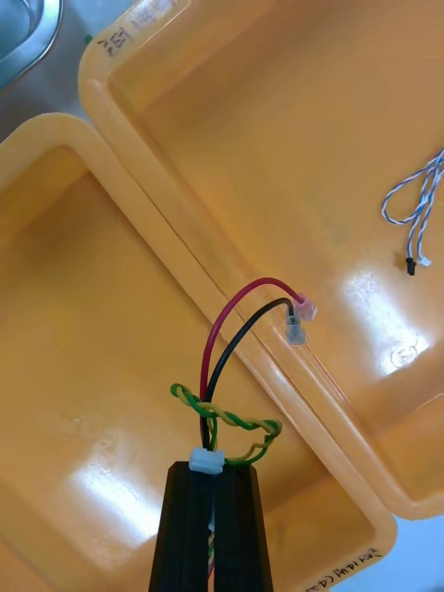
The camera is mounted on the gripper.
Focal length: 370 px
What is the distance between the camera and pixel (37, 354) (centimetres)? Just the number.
27.4
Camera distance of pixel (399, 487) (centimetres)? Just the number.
23.5
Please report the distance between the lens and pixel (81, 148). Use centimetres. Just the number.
18.0
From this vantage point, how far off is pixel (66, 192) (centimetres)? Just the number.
24.4
